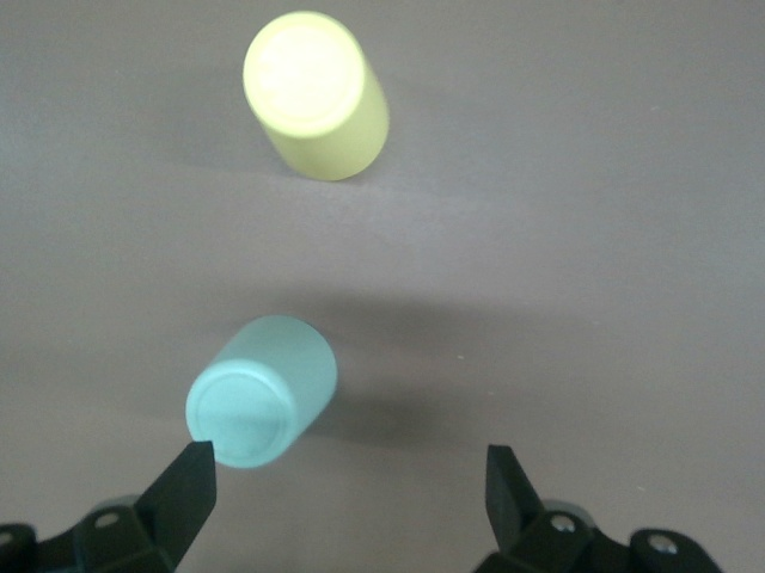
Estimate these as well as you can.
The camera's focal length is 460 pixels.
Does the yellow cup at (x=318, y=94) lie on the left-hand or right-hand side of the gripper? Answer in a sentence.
Horizontally, the yellow cup at (x=318, y=94) is offset from the gripper to the left.

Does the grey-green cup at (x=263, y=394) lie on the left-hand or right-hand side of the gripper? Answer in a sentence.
Horizontally, the grey-green cup at (x=263, y=394) is offset from the gripper to the left.

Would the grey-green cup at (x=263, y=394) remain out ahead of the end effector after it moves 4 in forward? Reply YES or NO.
NO.

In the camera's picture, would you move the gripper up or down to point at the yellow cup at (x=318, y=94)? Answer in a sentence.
In the camera picture, the vertical way to aim at the yellow cup at (x=318, y=94) is up.

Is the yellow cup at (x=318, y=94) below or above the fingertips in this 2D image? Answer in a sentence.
In the 2D image, the yellow cup at (x=318, y=94) is above the fingertips.

